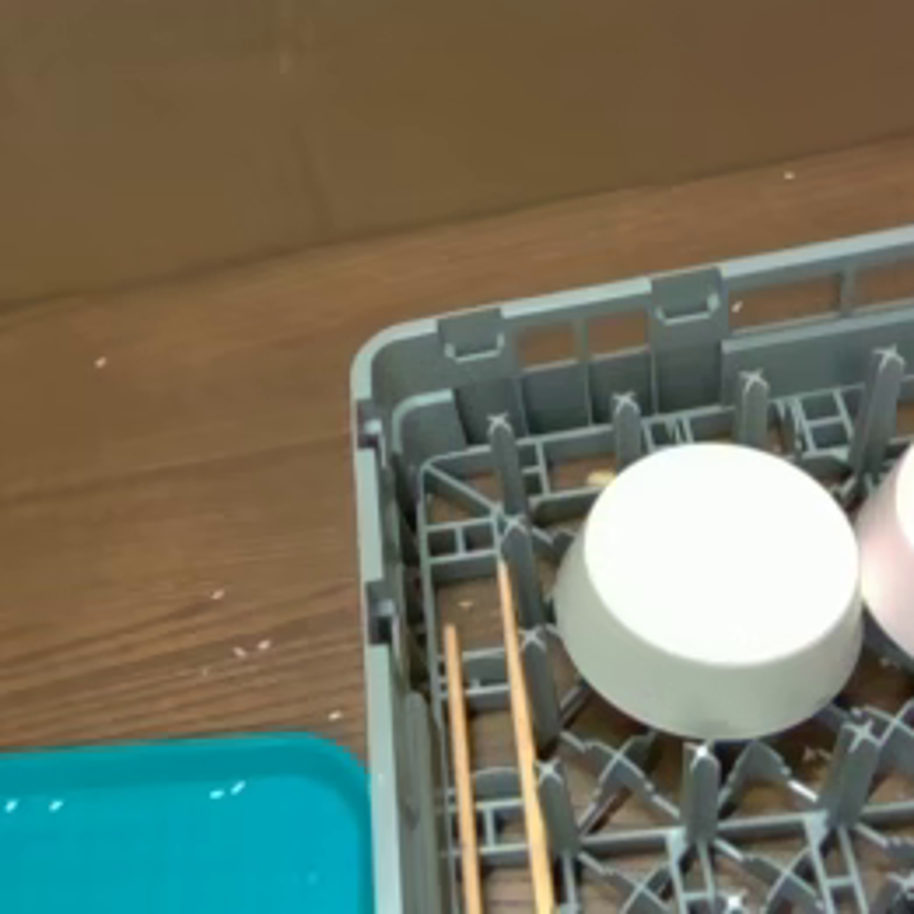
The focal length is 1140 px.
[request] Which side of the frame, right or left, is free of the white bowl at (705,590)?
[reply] left
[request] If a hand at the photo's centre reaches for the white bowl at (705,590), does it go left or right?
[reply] right
